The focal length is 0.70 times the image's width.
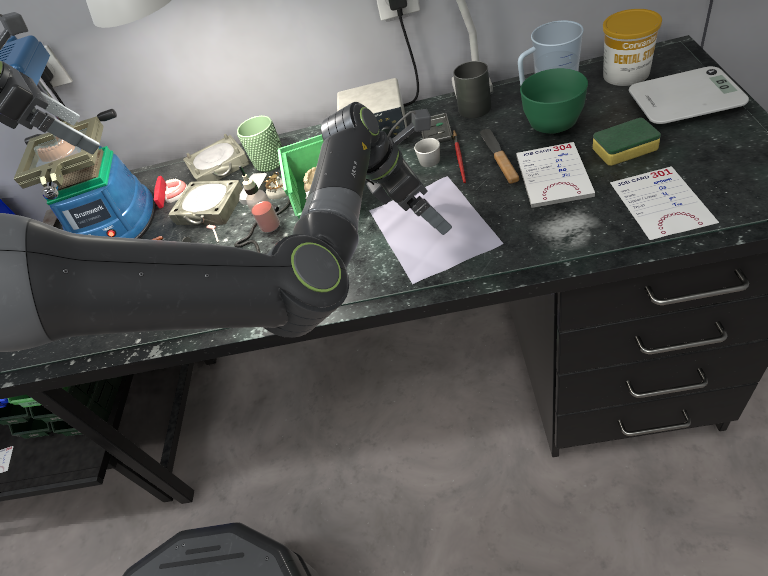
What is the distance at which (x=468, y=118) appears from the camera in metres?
1.153

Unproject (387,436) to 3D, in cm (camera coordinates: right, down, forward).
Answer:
(1.0, 42.4, 155.6)

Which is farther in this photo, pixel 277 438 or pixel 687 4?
pixel 277 438

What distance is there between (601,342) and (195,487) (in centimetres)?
121.3

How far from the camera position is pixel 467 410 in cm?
155.2

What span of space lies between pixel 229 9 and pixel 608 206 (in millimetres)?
837

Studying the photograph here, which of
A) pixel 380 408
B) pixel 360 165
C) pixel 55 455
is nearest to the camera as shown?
pixel 360 165

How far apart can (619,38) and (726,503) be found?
105.3 cm

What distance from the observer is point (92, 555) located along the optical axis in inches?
59.91

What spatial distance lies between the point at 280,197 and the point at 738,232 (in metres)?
0.807

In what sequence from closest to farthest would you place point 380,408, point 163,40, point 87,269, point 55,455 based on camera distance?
1. point 87,269
2. point 163,40
3. point 55,455
4. point 380,408

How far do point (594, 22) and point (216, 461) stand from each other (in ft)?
4.980

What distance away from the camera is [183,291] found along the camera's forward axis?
18.99 inches

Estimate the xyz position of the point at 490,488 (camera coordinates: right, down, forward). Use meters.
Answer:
(0.273, 0.514, 1.398)

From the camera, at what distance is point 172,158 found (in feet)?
4.466

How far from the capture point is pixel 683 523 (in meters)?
1.250

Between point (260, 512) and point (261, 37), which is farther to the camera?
point (260, 512)

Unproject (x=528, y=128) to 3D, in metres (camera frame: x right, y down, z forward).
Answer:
(0.287, -0.317, 1.084)

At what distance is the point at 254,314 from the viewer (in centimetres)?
53.5

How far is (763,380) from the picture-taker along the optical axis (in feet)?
4.660

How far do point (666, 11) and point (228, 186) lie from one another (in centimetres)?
100.7

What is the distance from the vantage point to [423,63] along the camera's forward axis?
1.222 meters

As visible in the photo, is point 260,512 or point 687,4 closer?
point 687,4
